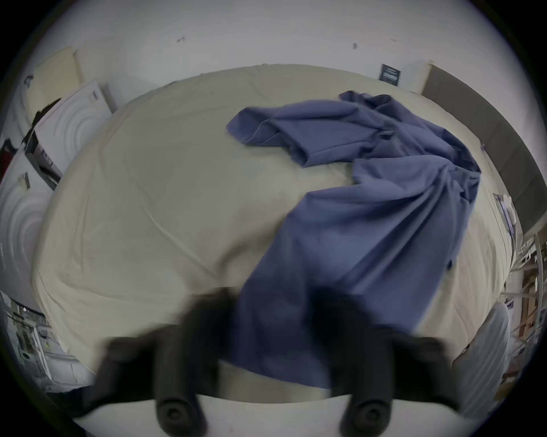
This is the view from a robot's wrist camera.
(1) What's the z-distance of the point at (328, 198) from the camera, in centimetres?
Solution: Roughly 16.3 cm.
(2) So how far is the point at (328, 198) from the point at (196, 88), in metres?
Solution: ~0.528 m
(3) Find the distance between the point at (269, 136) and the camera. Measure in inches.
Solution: Somewhere near 6.7 in.
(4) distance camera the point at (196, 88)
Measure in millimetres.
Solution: It's roughly 361 mm from the lens.
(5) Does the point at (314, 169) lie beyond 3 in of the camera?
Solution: Yes
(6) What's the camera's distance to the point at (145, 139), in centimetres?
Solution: I'd estimate 22.4 cm.
